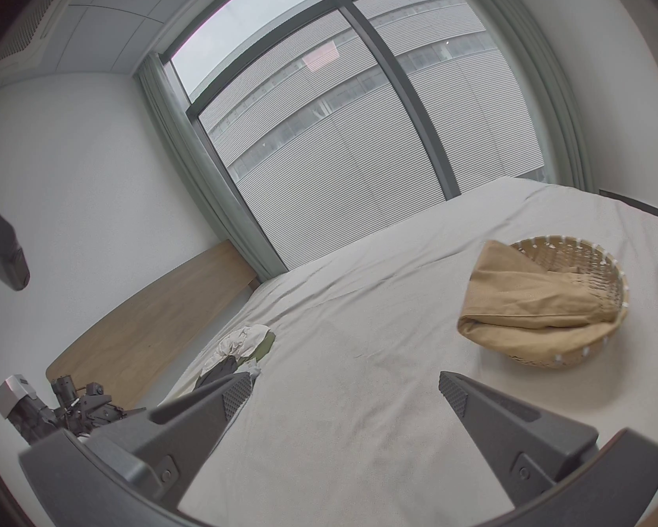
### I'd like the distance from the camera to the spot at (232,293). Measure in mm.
Depth: 1388 mm.

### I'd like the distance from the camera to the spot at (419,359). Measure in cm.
34 cm, roughly.

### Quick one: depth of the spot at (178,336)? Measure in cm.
94 cm or so.

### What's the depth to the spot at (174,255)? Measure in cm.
It's 118 cm away.

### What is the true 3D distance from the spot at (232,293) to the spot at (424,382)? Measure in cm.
They're about 139 cm apart.

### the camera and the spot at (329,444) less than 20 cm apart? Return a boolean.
false

